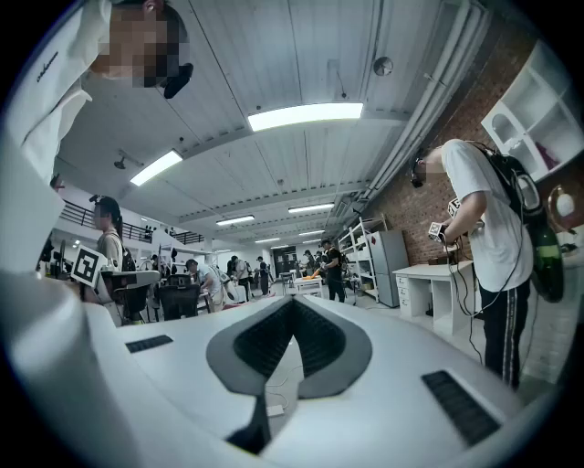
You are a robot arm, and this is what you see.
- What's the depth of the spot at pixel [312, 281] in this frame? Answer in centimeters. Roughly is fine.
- 287 cm.
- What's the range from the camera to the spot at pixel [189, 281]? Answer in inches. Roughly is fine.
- 59 in.
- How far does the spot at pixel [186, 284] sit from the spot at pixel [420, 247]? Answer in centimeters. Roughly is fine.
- 378 cm.
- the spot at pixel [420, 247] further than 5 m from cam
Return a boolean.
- False
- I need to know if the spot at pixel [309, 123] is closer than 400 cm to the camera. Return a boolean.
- True
